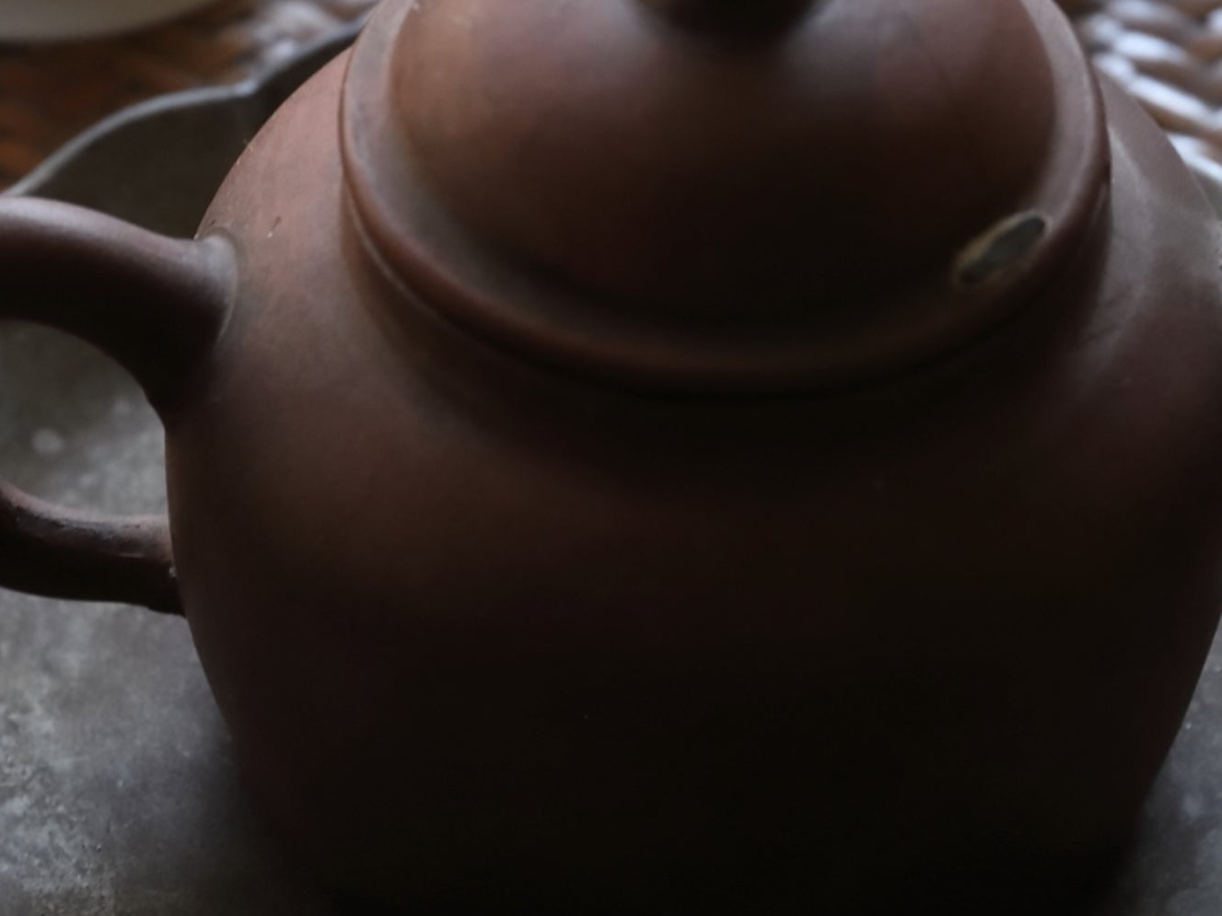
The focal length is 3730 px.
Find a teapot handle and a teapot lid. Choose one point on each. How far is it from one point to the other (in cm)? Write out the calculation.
Teapot handle: pixel (44, 291), depth ~ 29.9 cm
Teapot lid: pixel (723, 120), depth ~ 28.1 cm
Offset in the image plane ~ 5.4 cm
Depth offset = 29.9 - 28.1 = 1.8 cm
Total distance = sqrt(offset in the image plane**2 + depth offset**2) = sqrt(5.4**2 + 1.8**2) = 5.7 cm
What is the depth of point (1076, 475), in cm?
28.8
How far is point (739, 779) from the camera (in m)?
0.289
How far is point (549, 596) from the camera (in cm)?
28.7
